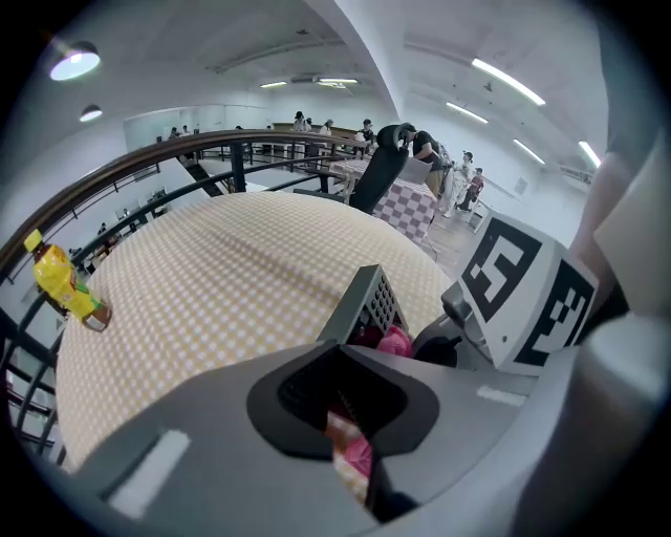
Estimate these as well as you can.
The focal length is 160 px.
In this image, the depth of the spot at x=395, y=146 is roughly 63.9 cm.
In this image, the depth of the spot at x=238, y=319 is roughly 20.2 cm.
In this image, the depth of the spot at x=368, y=241 is roughly 40.3 cm.
In this image, the depth of the spot at x=260, y=339 is roughly 18.9 cm.
In this image, the depth of the spot at x=358, y=126 is roughly 471.4 cm.
In this image, the depth of the spot at x=275, y=176 is roughly 350.4 cm.
The distance from the camera to the spot at x=411, y=213 is 128.3 cm.
The Euclidean distance from the spot at x=275, y=176 to the spot at x=238, y=319 measures 421.0 cm.
